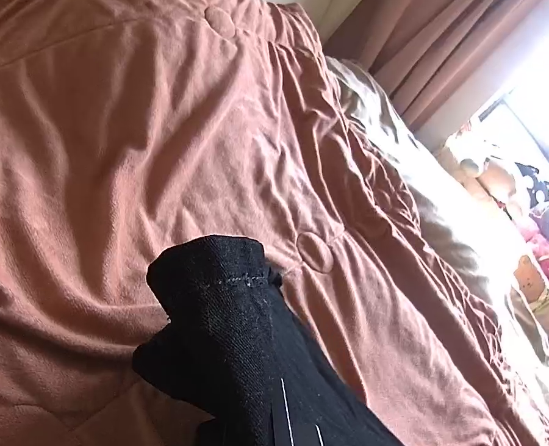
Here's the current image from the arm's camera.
**Question:** am i right that the spot at column 2, row 202 is further from camera than the spot at column 82, row 387
Options: Yes | No
**Answer:** Yes

**Question:** From where this photo was taken, how far away is the spot at column 305, row 188?
Options: 249.7 cm | 50.0 cm | 146.1 cm | 85.5 cm
**Answer:** 50.0 cm

**Question:** how far apart the spot at column 82, row 387 and the spot at column 64, row 338
Options: 5.3 cm | 3.0 cm
**Answer:** 3.0 cm

**Question:** Estimate the distance from the camera to the spot at column 64, row 338.
Options: 8.4 cm | 18.2 cm
**Answer:** 18.2 cm

**Question:** Okay, the spot at column 130, row 313 versus the spot at column 27, row 47: which one's closer to the camera?
Options: the spot at column 27, row 47 | the spot at column 130, row 313
**Answer:** the spot at column 130, row 313

